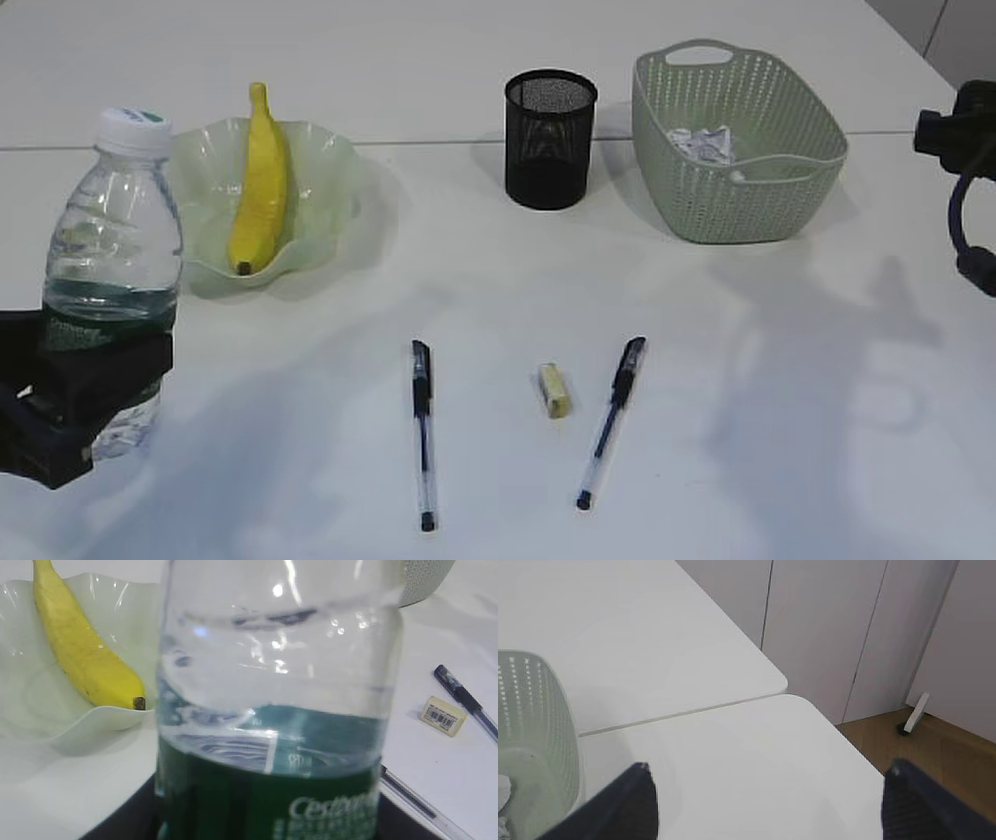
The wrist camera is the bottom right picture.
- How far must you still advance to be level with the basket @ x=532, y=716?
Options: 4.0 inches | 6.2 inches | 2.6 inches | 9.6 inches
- 9.6 inches
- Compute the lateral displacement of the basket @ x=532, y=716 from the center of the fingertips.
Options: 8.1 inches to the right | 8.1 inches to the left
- 8.1 inches to the left
